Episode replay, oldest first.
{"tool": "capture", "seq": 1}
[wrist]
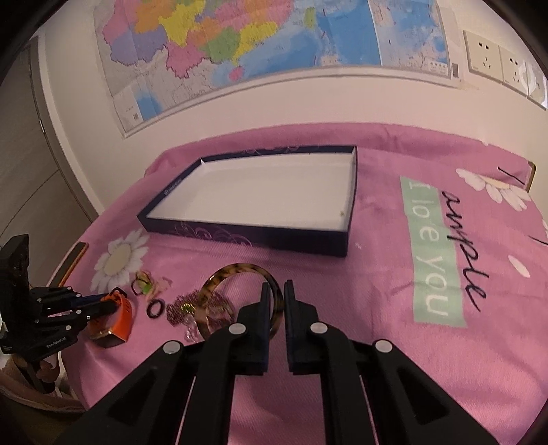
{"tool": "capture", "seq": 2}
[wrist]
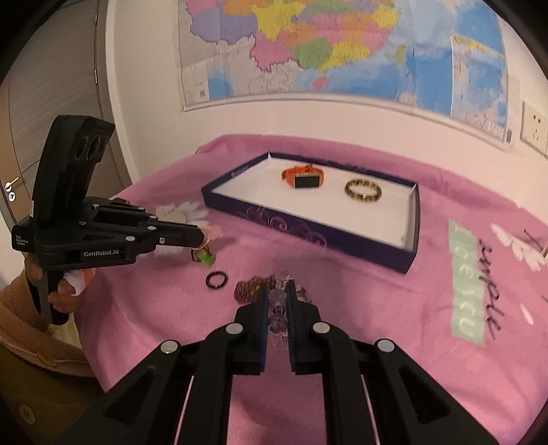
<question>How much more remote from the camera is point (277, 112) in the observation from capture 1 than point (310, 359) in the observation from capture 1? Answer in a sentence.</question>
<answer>My estimate is 307mm.</answer>
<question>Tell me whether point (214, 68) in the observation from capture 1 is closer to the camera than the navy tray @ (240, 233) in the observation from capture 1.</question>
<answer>no</answer>
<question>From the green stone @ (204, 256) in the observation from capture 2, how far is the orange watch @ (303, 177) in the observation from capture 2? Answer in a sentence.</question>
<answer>My estimate is 200mm.</answer>
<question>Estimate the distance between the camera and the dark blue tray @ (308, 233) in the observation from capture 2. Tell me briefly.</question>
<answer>230mm, roughly.</answer>
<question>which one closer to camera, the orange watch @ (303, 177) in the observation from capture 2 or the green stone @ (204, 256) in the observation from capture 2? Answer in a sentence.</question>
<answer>The green stone is closer.</answer>
